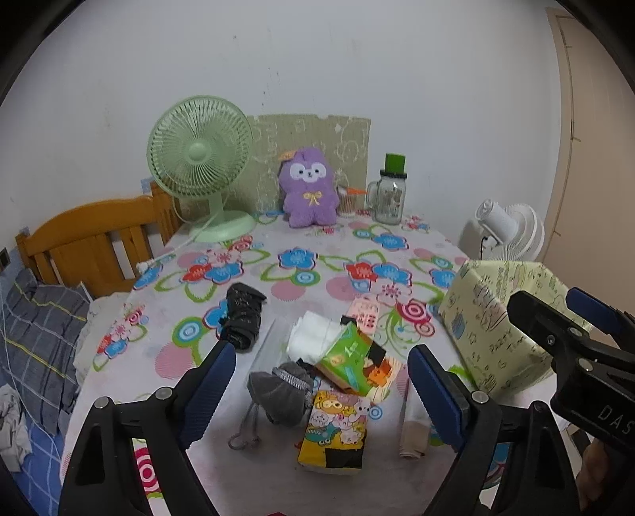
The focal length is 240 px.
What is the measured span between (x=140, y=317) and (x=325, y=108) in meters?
0.647

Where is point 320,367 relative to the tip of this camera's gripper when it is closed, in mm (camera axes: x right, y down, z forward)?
(0, 49, 87)

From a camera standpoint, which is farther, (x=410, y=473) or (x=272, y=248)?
(x=272, y=248)

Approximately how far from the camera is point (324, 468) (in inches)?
5.84

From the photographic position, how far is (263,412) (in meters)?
0.208

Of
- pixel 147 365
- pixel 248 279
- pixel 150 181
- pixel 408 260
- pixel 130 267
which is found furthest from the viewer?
pixel 130 267

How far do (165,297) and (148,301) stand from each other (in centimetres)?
3.2

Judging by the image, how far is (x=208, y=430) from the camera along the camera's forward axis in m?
0.183

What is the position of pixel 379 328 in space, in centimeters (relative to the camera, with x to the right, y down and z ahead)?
(7.7, 6.6, 30.6)

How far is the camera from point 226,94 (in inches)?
18.67

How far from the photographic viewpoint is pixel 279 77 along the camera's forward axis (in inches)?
18.72

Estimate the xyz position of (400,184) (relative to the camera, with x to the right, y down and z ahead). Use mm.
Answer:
(202, -234, 562)

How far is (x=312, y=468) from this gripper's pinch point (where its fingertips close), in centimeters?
11.9

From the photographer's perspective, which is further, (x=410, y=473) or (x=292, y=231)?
(x=292, y=231)

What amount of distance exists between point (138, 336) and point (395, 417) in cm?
34.2

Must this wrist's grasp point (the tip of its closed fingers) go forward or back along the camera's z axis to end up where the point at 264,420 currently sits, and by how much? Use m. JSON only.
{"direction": "forward", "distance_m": 0.070}

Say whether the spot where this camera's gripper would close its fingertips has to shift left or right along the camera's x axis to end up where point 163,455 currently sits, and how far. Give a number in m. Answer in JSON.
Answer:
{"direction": "left", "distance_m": 0.042}

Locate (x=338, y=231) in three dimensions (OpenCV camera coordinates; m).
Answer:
(0.044, -0.109, 0.570)

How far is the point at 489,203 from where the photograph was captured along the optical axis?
0.652 m

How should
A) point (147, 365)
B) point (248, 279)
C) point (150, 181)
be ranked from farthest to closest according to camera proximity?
point (150, 181), point (248, 279), point (147, 365)

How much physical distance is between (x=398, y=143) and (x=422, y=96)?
0.187m

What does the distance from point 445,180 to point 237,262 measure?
717mm

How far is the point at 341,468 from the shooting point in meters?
0.146

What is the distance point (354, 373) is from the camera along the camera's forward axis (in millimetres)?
208

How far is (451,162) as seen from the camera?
0.678 m

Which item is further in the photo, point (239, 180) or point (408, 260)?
point (239, 180)

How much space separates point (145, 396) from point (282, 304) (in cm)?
22.6
